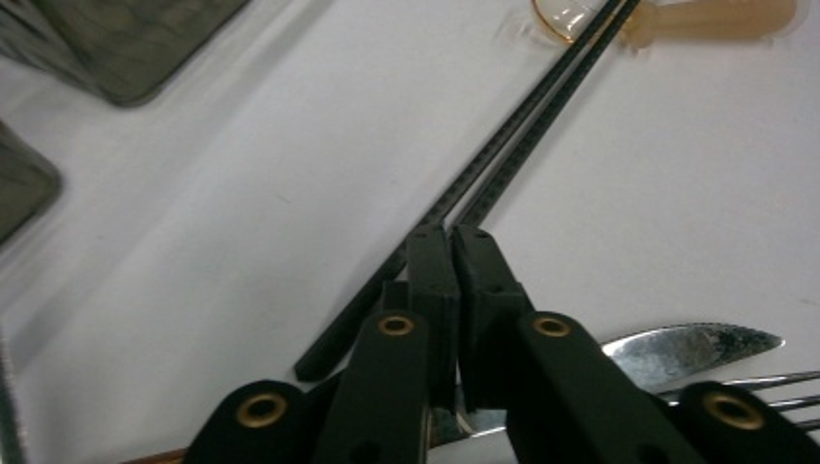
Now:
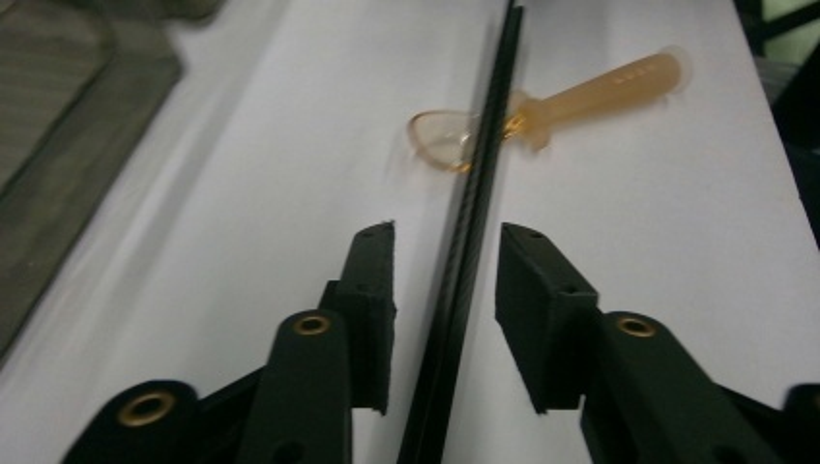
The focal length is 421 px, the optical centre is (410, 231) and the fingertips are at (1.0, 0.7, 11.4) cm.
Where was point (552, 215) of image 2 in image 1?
[636, 109]
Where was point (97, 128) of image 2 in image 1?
out of view
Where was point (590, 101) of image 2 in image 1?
[701, 17]
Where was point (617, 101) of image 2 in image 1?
[726, 24]
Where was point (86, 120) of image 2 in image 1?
out of view
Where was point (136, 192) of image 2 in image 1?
out of view
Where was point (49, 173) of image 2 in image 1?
out of view
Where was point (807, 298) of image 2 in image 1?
out of view
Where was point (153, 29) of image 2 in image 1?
out of view
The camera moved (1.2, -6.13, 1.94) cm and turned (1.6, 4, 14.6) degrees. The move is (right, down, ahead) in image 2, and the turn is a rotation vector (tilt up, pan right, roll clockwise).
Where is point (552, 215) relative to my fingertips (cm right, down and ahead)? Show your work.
In image 1: (636, 109)
Lens distortion: small
With the camera's turn undone = (636, 109) rotated by (-1.6, -4, -14.6) degrees = (563, 78)
Shift in y = 78 - 215 = -137 px
Pixels from centre = 78 - 231 = -153 px
Depth = (focal length * move down - pixels from centre * move ahead) / shift = (421 * (-6.13) - (-153) * 1.94) / (-137) = (-2580.73 - (-296.82)) / (-137) = -2283.91 / (-137) = 16.7 cm
Right of the camera = (x - centre x) * depth / focal length = (552 - 410) * 16.7 / 421 = 5.6 cm
Down from the camera = (y - centre y) * depth / focal length = (215 - 231) * 16.7 / 421 = -0.6 cm
From the fingertips = (right, down, depth) - fingertips = (5.6, -0.6, 16.7) - (1.0, 0.7, 11.4) = (4.6, -1.3, 5.3) cm
Would closing now pinch that exact spot? no
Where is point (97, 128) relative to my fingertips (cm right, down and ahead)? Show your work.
In image 1: out of view, so can't triangulate
Depth by eye: about 14.6 cm
Right of the camera = (x - centre x) * depth / focal length = (97 - 410) * 14.6 / 421 = -10.9 cm
Down from the camera = (y - centre y) * depth / focal length = (128 - 231) * 14.6 / 421 = -3.6 cm
From the fingertips = (right, down, depth) - fingertips = (-10.9, -3.6, 14.6) - (1.0, 0.7, 11.4) = (-11.9, -4.3, 3.2) cm
Would closing now pinch that exact spot? no
